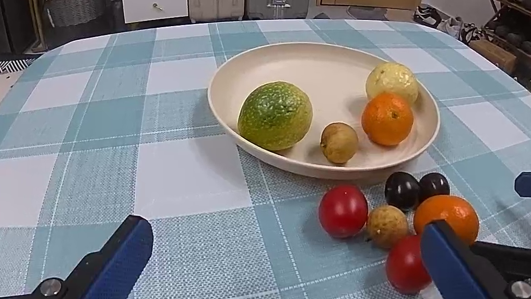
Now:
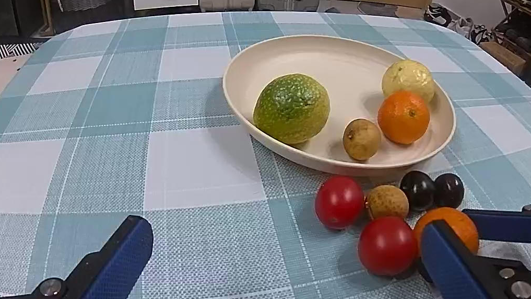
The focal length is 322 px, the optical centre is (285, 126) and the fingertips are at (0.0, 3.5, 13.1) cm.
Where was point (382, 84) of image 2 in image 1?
[366, 87]
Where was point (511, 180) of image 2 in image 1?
[499, 176]
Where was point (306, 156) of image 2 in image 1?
[290, 162]
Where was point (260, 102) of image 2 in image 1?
[243, 111]
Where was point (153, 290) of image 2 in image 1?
[144, 297]
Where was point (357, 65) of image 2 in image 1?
[342, 69]
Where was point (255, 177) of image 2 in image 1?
[241, 185]
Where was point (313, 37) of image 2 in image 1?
[296, 45]
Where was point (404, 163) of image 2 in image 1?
[388, 164]
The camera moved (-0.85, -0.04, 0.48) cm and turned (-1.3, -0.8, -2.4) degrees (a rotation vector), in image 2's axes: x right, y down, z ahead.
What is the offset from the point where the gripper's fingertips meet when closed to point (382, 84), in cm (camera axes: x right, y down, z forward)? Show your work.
Same point in image 1: (366, 87)
Lens distortion: small
With the camera's turn undone = (366, 87) rotated by (1.3, 0.8, 2.4) degrees = (373, 83)
Shift in x = 373 - 382 = -9 px, too small to triangulate
Depth by eye: about 29.1 cm
Right of the camera: about 9.1 cm
Down from the camera: about -3.9 cm
From the fingertips = (right, down, depth) - fingertips = (9.1, -3.9, 29.1) - (0.0, 3.5, 13.1) = (9.1, -7.4, 16.0) cm
Between the fingers? no
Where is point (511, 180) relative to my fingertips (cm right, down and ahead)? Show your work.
Same point in image 1: (499, 176)
Lens distortion: too large to triangulate
Depth by eye: about 23.6 cm
Right of the camera: about 20.4 cm
Down from the camera: about 4.9 cm
From the fingertips = (right, down, depth) - fingertips = (20.4, 4.9, 23.6) - (0.0, 3.5, 13.1) = (20.4, 1.4, 10.5) cm
Between the fingers? no
